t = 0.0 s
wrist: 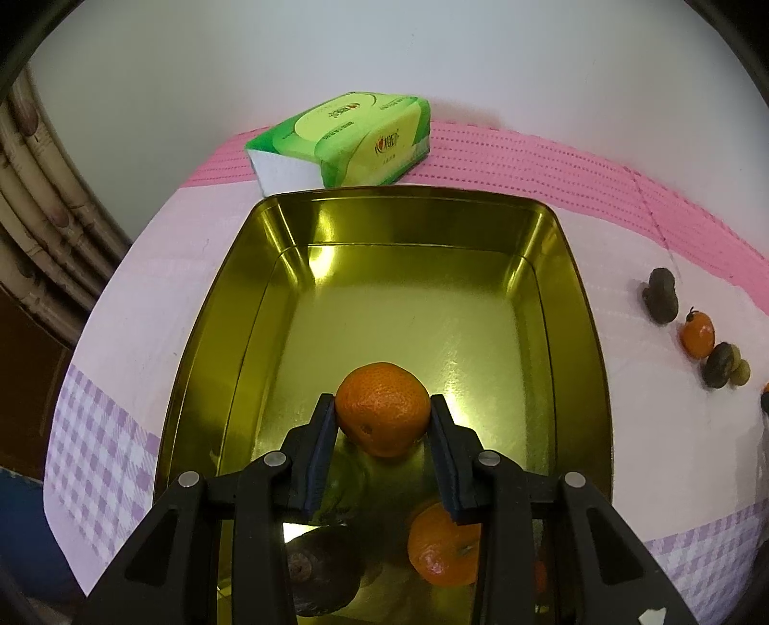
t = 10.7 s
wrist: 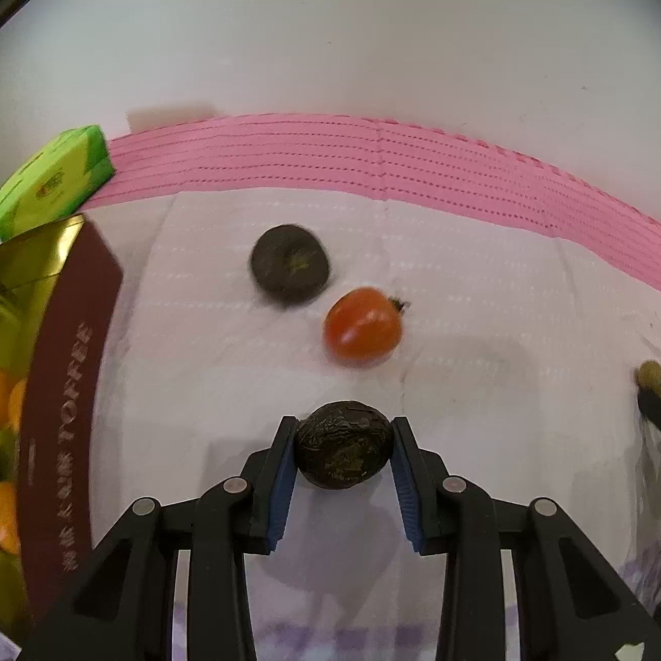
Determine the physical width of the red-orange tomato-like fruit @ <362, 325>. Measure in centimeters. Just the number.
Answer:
3.4
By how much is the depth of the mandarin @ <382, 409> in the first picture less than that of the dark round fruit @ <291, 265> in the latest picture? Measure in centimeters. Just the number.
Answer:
4.0
